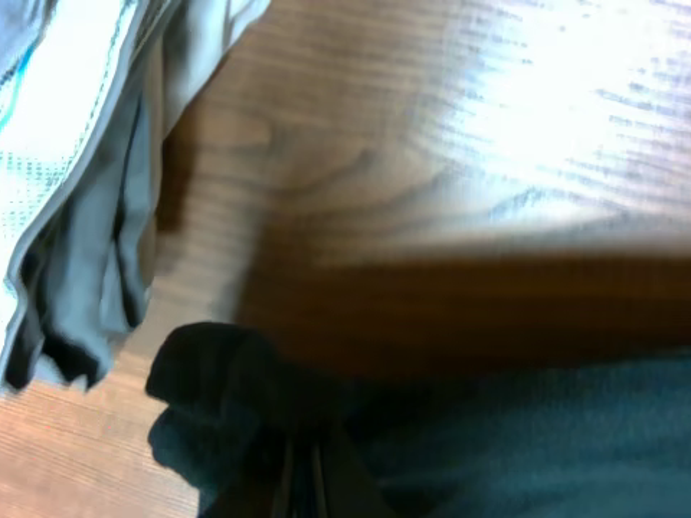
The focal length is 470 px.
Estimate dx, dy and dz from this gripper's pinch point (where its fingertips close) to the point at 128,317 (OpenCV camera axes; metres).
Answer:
(-0.063, -0.014, 0.055)

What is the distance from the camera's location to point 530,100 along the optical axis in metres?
0.164

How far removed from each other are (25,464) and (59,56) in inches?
10.07

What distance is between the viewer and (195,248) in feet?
0.640

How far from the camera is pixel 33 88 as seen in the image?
9.8 cm

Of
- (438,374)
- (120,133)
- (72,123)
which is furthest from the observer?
(438,374)

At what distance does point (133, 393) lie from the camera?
0.739 feet

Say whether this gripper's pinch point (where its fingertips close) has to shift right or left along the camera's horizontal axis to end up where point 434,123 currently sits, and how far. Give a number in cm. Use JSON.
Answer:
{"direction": "right", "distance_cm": 4.0}

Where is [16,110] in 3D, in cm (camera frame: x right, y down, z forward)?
(-7.5, -3.4, 10.0)

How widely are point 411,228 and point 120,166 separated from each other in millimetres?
106

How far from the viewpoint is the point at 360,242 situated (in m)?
0.187

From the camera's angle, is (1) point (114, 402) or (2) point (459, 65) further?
(1) point (114, 402)

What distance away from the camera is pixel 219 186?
0.605ft

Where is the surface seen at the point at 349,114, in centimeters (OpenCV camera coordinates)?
(0.1, -5.3, 17.1)

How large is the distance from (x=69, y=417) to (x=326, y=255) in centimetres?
16.9

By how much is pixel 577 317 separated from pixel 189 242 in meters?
0.159

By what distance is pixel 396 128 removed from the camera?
0.562 feet

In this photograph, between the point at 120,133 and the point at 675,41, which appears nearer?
the point at 120,133

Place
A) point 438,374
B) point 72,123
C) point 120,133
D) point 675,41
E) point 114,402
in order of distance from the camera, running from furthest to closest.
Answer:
point 114,402 → point 438,374 → point 675,41 → point 120,133 → point 72,123

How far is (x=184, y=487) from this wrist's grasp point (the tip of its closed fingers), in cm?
18.9

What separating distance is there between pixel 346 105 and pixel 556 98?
0.233 ft

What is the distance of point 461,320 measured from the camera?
19.4 cm

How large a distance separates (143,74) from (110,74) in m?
0.026

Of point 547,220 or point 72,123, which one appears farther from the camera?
point 547,220

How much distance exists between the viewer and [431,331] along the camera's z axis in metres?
0.197

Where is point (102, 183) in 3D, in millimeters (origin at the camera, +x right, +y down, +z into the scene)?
(-67, -21, 124)

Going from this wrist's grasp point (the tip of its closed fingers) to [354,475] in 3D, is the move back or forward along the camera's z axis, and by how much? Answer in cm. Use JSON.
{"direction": "back", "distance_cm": 3.0}
